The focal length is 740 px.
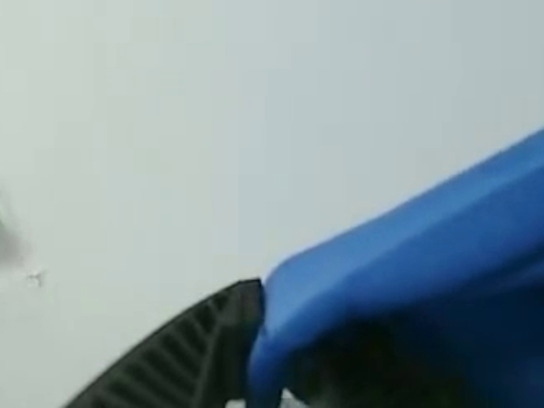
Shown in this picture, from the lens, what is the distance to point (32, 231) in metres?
0.727

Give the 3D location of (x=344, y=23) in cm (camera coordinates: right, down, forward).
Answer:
(6.0, -15.0, 61.2)

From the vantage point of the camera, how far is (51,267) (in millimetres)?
744

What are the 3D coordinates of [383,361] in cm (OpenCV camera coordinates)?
(1.7, 2.4, 11.4)

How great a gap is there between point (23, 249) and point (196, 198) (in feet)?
0.592

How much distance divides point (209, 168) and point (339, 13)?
184mm

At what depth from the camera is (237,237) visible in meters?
0.712

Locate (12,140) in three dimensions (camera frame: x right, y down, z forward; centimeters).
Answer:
(-23.4, -5.7, 68.4)

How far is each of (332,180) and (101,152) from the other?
212 mm

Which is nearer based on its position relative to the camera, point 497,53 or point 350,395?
point 350,395

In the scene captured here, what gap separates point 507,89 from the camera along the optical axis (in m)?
0.625

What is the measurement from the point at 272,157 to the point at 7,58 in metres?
0.242

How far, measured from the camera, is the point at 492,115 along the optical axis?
2.090ft

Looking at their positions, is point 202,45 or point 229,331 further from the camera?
point 202,45

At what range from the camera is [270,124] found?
2.156 ft

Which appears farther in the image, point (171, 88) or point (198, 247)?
point (198, 247)

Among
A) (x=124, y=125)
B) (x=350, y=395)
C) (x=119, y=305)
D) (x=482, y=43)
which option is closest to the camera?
(x=350, y=395)

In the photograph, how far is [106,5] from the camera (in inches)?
24.40

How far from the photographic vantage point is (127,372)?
107 mm

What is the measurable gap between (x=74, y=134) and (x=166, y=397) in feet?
1.975

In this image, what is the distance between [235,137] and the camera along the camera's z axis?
665 millimetres

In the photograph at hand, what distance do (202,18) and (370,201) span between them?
223 mm

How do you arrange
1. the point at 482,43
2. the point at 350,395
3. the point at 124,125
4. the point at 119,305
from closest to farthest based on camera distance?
the point at 350,395 < the point at 482,43 < the point at 124,125 < the point at 119,305
